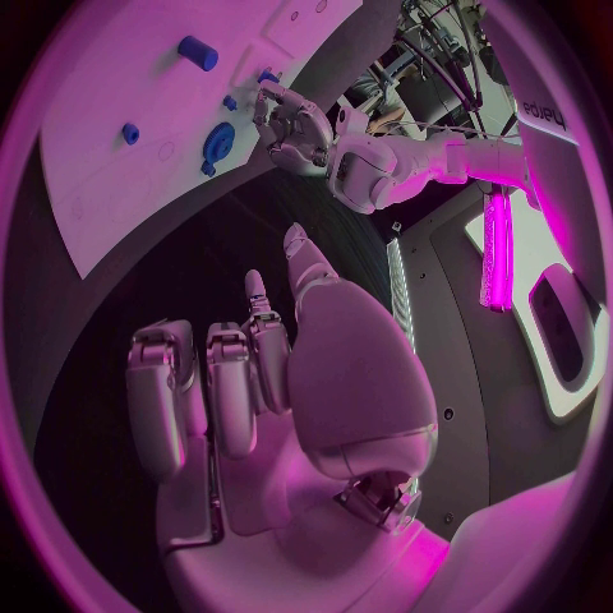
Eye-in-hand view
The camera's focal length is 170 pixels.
Looking through the camera, the spot at (322, 196) is about 1.5 metres away.
The spot at (198, 190) lies at a distance from the spot at (242, 156) of about 0.1 metres.
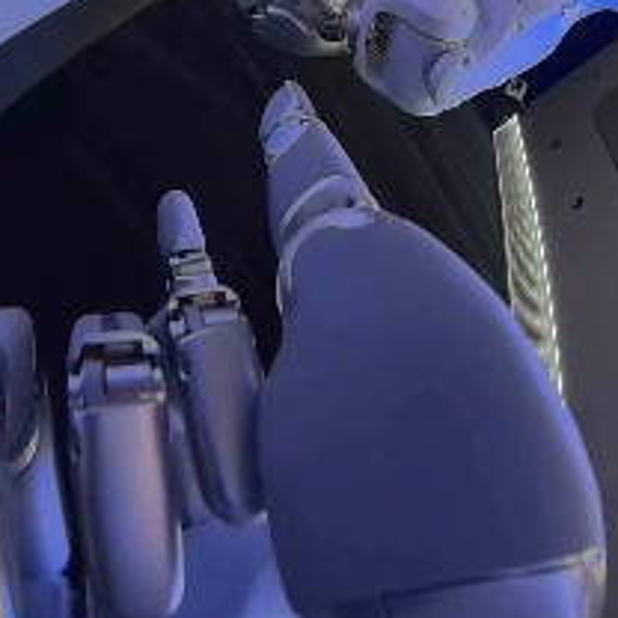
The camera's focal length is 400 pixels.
Looking through the camera, the spot at (539, 289) is about 1.9 metres away.
The spot at (574, 114) lies at a distance from the spot at (545, 257) of about 1.0 metres.
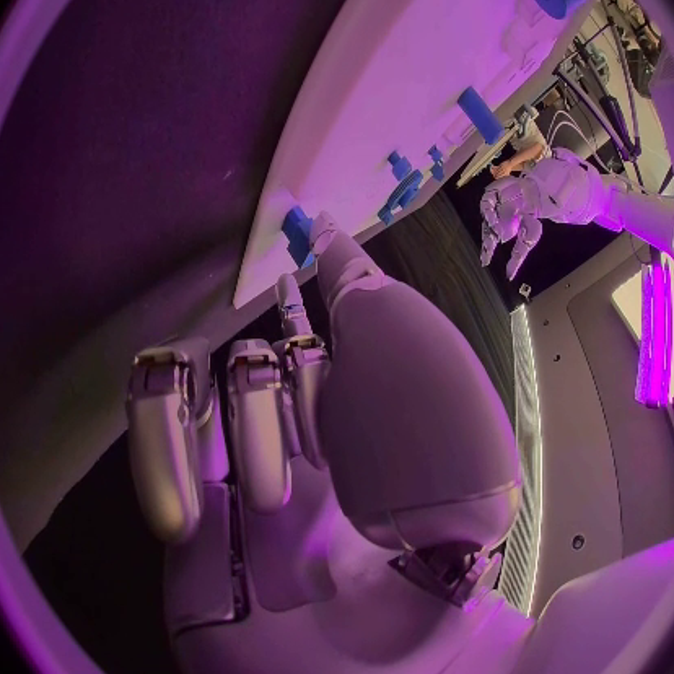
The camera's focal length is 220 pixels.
Looking through the camera, the spot at (455, 87) is about 0.1 metres away.
The spot at (274, 272) lies at a distance from the spot at (207, 258) of about 0.1 metres.
